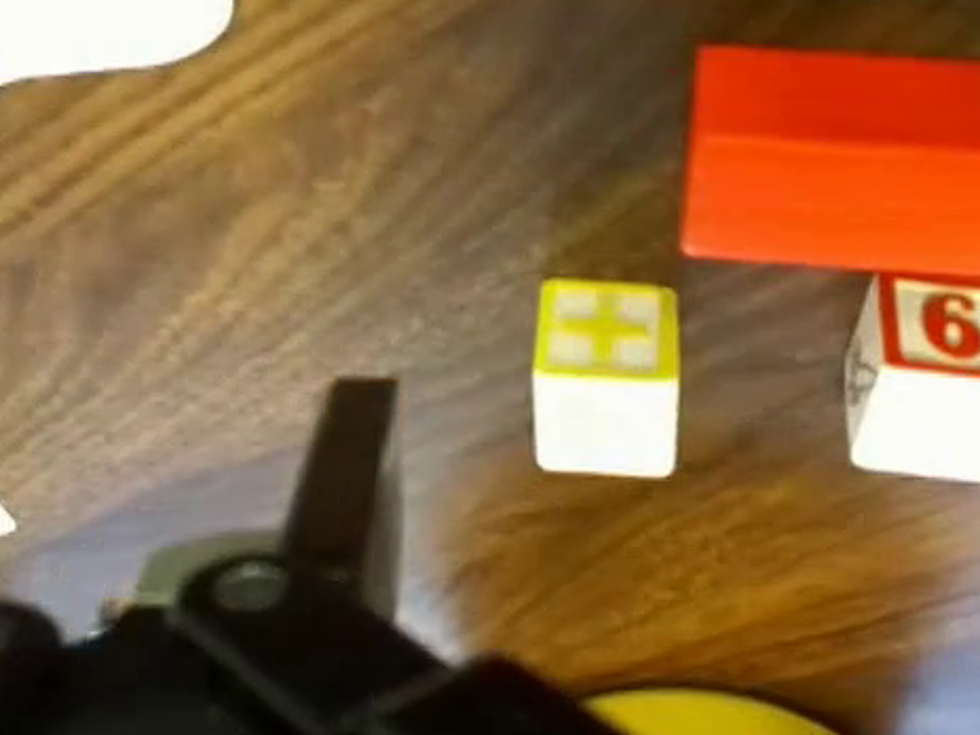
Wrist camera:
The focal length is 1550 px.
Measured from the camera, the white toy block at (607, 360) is 31.7 centimetres away.
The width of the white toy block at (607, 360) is 3.0 centimetres.
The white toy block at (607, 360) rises 3.0 centimetres from the tabletop.
